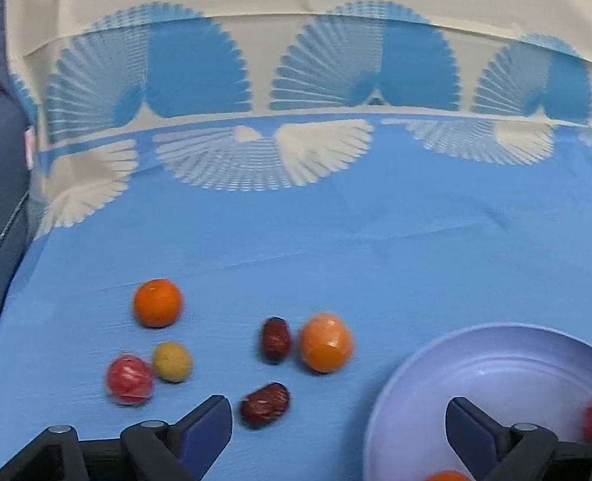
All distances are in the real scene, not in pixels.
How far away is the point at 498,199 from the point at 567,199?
0.321 feet

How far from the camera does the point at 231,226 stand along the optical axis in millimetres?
402

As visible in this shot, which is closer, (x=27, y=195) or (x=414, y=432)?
(x=414, y=432)

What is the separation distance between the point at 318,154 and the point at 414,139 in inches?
5.08

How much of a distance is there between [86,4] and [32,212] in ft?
0.854

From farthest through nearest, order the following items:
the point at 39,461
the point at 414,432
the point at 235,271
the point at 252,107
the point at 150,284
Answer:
the point at 252,107 → the point at 235,271 → the point at 150,284 → the point at 414,432 → the point at 39,461

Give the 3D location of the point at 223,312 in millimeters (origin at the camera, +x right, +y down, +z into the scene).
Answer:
(-55, 53, 312)

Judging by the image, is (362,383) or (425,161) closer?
(362,383)

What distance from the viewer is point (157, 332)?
298 millimetres

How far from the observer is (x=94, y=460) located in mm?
82

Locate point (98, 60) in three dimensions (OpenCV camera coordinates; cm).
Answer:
(-24.6, -22.7, 45.1)

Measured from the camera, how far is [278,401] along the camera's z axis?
234 mm

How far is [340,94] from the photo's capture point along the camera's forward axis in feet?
1.804

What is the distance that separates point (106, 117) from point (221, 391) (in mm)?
389

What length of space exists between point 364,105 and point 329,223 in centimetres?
24.6

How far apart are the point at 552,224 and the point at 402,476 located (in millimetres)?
318

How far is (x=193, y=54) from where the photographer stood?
19.17 inches

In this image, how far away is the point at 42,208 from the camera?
45.2cm

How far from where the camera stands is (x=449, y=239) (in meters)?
0.369

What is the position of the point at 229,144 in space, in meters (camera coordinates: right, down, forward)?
(-0.084, -0.122, 0.522)

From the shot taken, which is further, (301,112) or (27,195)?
(301,112)

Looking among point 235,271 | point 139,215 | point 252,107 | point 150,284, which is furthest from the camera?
point 252,107

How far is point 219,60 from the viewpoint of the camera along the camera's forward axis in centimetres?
49.8
